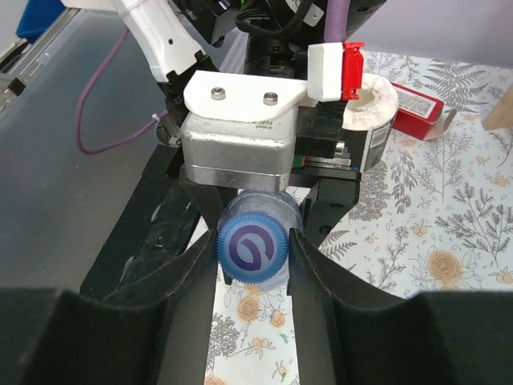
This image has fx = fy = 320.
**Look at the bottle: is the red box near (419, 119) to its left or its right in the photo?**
right

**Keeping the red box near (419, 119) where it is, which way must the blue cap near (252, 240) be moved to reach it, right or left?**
right

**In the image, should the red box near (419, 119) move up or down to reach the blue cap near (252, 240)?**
down

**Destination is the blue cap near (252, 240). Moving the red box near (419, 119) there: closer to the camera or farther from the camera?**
closer

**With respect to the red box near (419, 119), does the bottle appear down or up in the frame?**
down

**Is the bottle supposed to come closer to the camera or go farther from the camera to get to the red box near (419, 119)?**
farther

